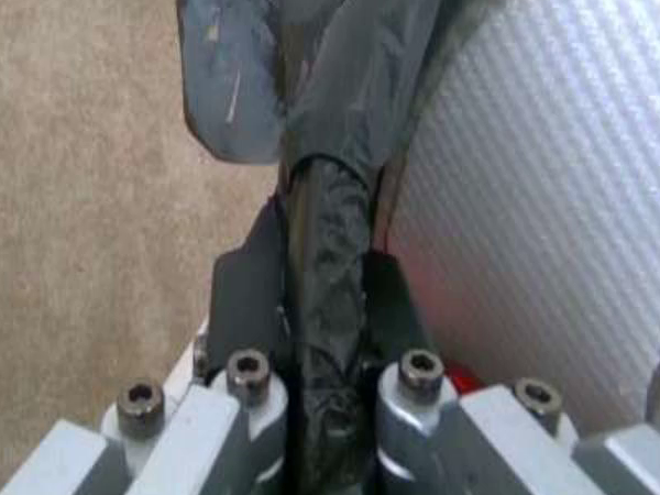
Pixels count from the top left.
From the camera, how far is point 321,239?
10.3cm
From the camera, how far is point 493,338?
16.3cm
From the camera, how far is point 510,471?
7.7cm
